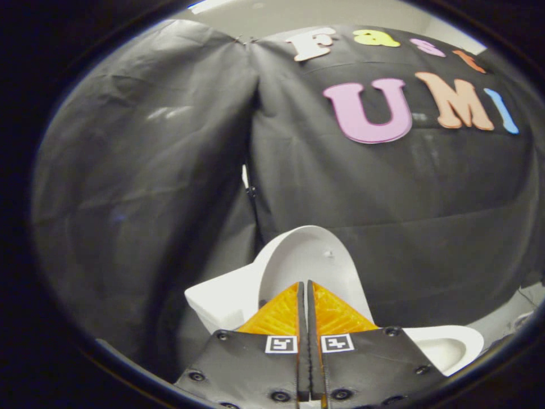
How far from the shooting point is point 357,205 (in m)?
0.578

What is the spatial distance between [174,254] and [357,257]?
58.1cm

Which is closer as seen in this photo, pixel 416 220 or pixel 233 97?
pixel 416 220

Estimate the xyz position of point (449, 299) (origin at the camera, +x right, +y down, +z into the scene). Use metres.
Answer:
(0.722, 0.469, 0.402)

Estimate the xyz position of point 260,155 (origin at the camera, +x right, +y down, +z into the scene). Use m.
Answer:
(-0.051, -0.208, 0.681)

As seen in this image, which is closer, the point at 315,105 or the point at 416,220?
the point at 416,220

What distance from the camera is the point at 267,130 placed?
674 millimetres

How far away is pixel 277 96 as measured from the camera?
0.652 metres

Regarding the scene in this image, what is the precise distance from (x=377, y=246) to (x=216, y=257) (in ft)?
1.734

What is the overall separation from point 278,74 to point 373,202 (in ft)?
2.450

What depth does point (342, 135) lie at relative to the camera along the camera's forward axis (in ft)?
1.889

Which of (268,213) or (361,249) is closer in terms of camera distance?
(361,249)

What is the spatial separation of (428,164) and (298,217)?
517 mm

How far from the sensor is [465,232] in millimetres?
394

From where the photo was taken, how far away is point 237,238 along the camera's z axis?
58.9 cm

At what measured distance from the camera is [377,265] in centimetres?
55.4

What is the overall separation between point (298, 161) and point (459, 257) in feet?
2.516

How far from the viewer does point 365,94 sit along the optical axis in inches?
19.95

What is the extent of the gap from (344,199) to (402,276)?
0.402m

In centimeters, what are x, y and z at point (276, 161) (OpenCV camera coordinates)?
(1.0, -18.0, 66.7)

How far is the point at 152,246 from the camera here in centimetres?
34.5
